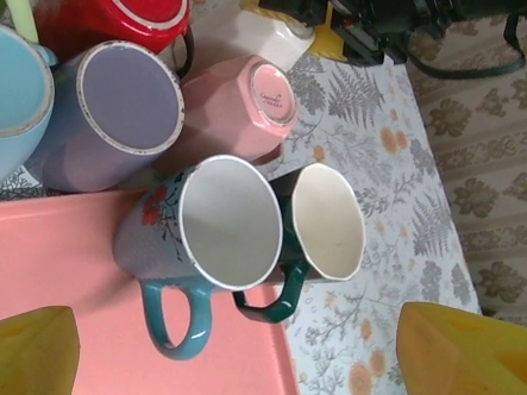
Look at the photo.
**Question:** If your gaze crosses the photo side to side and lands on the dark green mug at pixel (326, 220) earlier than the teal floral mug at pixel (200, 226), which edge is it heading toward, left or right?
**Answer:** left

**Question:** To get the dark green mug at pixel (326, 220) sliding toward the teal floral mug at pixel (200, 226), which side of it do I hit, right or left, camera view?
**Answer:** right

